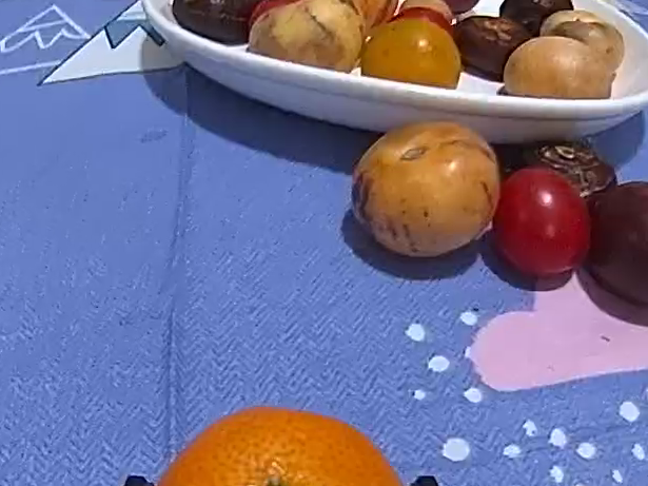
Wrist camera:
1. Would it be a mistake to describe the red cherry tomato at x=543, y=227 as being to the right of the tan round fruit at x=426, y=189 in this photo?
Options: no | yes
no
2. If a hook dragged the red cherry tomato at x=543, y=227 horizontally until it lined up with the picture's centre, would it move right or left?
Options: right | left
left
